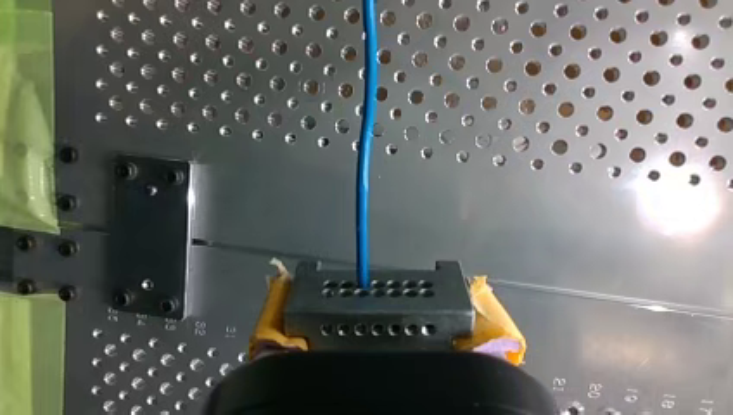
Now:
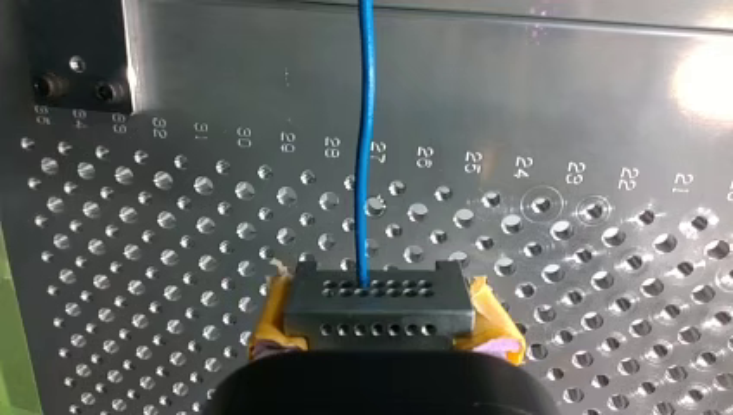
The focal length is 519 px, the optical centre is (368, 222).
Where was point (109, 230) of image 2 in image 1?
[150, 399]
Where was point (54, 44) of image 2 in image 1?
[132, 269]
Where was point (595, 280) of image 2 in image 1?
out of view
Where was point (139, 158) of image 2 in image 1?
[181, 347]
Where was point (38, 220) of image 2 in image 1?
[94, 389]
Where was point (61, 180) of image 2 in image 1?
[118, 361]
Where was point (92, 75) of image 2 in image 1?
[157, 292]
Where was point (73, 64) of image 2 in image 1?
[144, 284]
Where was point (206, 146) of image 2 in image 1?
[232, 342]
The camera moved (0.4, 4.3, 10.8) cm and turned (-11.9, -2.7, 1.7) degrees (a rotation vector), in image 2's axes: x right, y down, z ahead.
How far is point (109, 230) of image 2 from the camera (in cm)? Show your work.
Same point in image 1: (150, 399)
Lens distortion: small
Corrected for the turn = (150, 399) rotated by (11.9, 2.7, -1.7) degrees = (191, 289)
Disparity in x = 191 - 109 = 82 px
Pixels from centre = 191 - 368 = -177 px
Depth = (focal length × move right - pixels from centre × move ahead) / disparity = (519 × 0.4 - (-177) × 10.8) / 82 = (207.6 - (-1911.6)) / 82 = 2119.2 / 82 = 25.8 cm
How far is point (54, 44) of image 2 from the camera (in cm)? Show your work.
Same point in image 1: (132, 269)
Lens distortion: small
Corrected for the turn = (132, 269) rotated by (11.9, 2.7, -1.7) degrees = (161, 167)
Disparity in y = 167 - 44 = 123 px
Pixels from centre = 167 - 222 = -55 px
Depth = (focal length × move down - pixels from centre × move ahead) / disparity = (519 × 4.3 - (-55) × 10.8) / 123 = (2231.7 - (-594)) / 123 = 2825.7 / 123 = 23.0 cm
